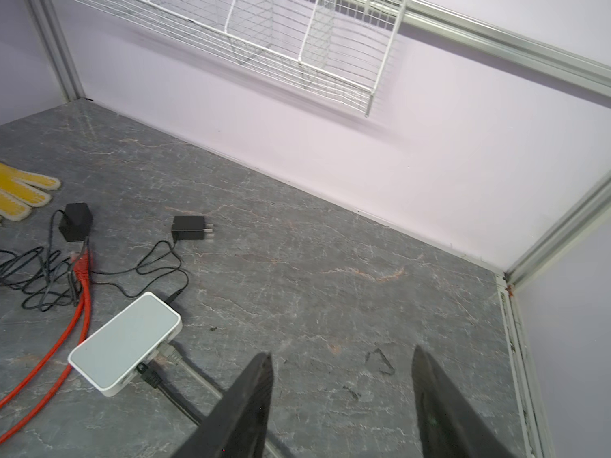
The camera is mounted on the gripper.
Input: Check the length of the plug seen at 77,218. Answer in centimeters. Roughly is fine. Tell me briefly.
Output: Roughly 6 cm.
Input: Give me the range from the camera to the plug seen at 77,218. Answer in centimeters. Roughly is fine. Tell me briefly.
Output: Maybe 43 cm.
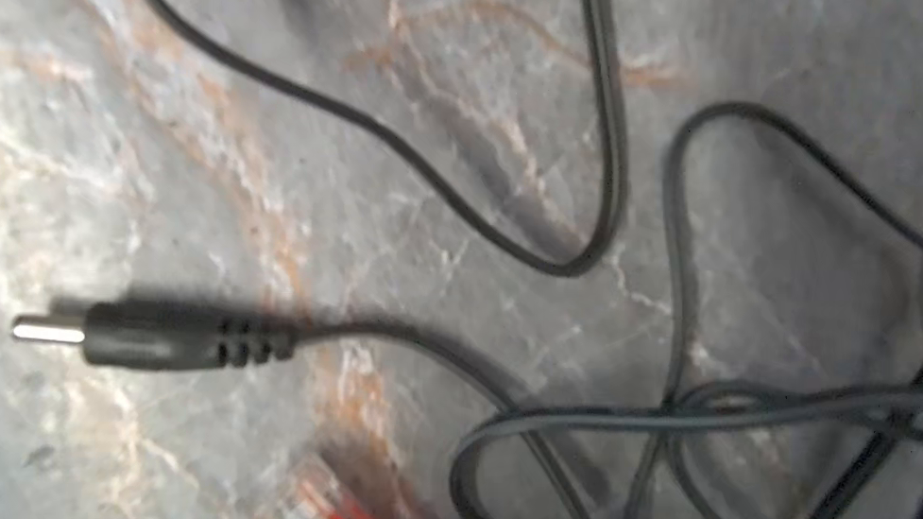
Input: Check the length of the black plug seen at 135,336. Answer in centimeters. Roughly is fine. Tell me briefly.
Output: Roughly 4 cm.
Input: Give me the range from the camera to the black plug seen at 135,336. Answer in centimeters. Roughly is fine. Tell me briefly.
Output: Maybe 8 cm.
